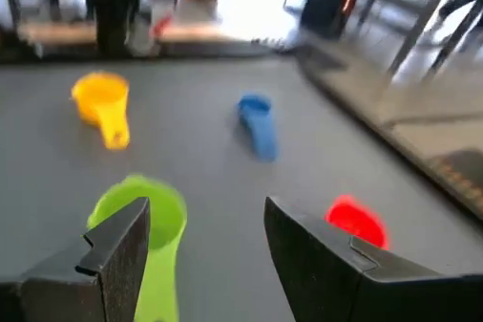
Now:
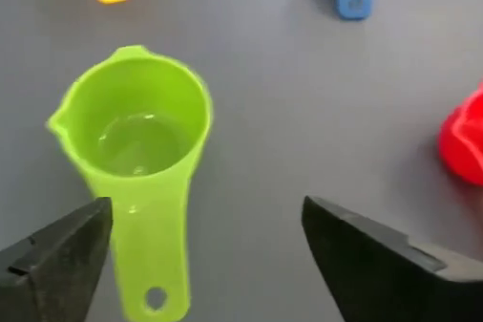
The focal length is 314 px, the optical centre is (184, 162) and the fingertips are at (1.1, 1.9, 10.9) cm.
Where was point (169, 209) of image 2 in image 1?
[167, 270]
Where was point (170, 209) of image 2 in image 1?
[167, 271]
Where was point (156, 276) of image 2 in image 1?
[159, 309]
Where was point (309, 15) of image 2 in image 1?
[240, 157]
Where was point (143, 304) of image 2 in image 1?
out of view
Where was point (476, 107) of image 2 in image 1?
[335, 214]
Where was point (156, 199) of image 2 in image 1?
[157, 264]
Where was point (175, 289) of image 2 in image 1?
out of view
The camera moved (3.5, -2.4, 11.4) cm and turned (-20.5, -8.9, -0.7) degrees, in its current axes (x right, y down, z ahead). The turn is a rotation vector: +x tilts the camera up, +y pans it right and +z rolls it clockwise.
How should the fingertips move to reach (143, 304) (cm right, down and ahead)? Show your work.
Match in image 1: out of view, so can't triangulate
Depth: about 14.1 cm
Right of the camera = (x - centre x) * depth / focal length = (143 - 184) * 14.1 / 314 = -1.8 cm
Down from the camera = (y - centre y) * depth / focal length = (304 - 162) * 14.1 / 314 = 6.4 cm
Offset = (right, down, depth) - fingertips = (-1.8, 6.4, 14.1) - (1.1, 1.9, 10.9) = (-2.9, 4.5, 3.2) cm
Between the fingers? no
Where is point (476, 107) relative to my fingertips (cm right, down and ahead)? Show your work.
Match in image 1: (335, 214)
Lens distortion: small
Without the rotation = (335, 214) rotated by (20.5, 8.9, 0.7) degrees = (402, 102)
Disparity in x = 402 - 476 = -74 px
Pixels from centre = 402 - 184 = 218 px
Depth = (focal length * move right - pixels from centre * move ahead) / disparity = (314 * 3.5 - 218 * 11.4) / (-74) = (1099 - 2485.2) / (-74) = -1386.2 / (-74) = 18.7 cm
Right of the camera: about 17.6 cm
Down from the camera: about -3.4 cm
Offset = (right, down, depth) - fingertips = (17.6, -3.4, 18.7) - (1.1, 1.9, 10.9) = (16.5, -5.3, 7.8) cm
Between the fingers? no
